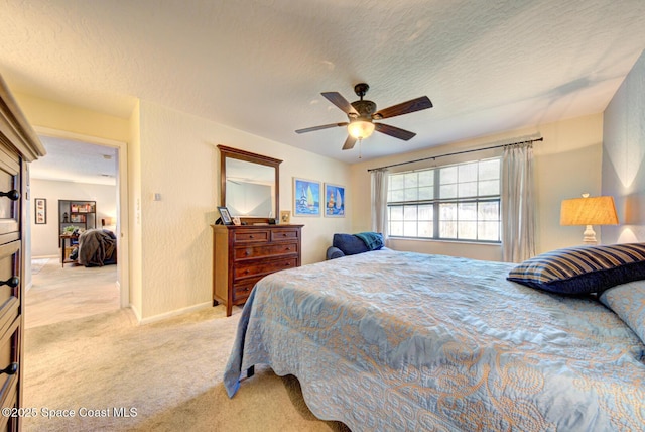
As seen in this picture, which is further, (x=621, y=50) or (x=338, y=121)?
(x=338, y=121)

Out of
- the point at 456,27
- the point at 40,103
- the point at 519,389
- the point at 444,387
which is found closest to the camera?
the point at 519,389

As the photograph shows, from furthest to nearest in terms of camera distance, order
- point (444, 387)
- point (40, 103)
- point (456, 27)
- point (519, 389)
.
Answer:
point (40, 103)
point (456, 27)
point (444, 387)
point (519, 389)

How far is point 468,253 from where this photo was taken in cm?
362

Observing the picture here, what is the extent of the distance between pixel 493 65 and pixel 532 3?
1.81ft

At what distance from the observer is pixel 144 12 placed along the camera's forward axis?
1430 mm

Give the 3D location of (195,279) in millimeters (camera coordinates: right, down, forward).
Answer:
(-1572, 777, 2854)

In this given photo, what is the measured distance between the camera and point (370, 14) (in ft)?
4.70

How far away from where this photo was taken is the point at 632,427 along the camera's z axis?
0.53 m

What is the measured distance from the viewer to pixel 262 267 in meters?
2.99

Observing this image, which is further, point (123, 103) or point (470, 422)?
point (123, 103)

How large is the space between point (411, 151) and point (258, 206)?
2888 millimetres

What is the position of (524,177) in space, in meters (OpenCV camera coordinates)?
(2.69, -0.52, 3.08)

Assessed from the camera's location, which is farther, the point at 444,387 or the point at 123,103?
the point at 123,103

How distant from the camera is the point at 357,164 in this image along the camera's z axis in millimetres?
5070

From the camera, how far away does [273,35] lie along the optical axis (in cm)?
160

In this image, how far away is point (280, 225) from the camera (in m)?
3.20

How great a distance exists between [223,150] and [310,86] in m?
1.54

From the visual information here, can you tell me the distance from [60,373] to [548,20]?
13.5ft

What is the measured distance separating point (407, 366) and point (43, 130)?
389cm

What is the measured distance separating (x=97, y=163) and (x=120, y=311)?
3804 millimetres

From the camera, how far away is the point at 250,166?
3393 mm

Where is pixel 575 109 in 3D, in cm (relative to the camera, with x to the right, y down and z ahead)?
(286, -120, 261)
